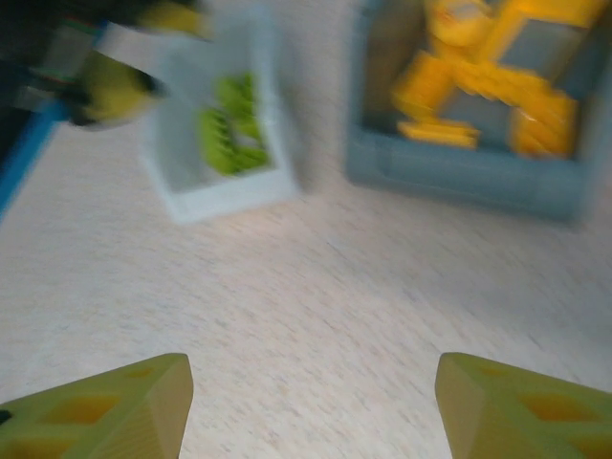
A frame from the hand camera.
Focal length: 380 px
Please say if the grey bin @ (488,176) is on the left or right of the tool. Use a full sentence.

For alignment with the grey bin, the direction of travel is right.

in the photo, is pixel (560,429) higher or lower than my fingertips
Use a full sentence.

In the photo, pixel (560,429) appears lower than the fingertips.

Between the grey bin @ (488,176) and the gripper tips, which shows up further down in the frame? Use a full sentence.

In the frame, the gripper tips appear further down.

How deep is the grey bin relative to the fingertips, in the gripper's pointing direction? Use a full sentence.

For the fingertips to be even with the grey bin, the arm must advance 154 mm.

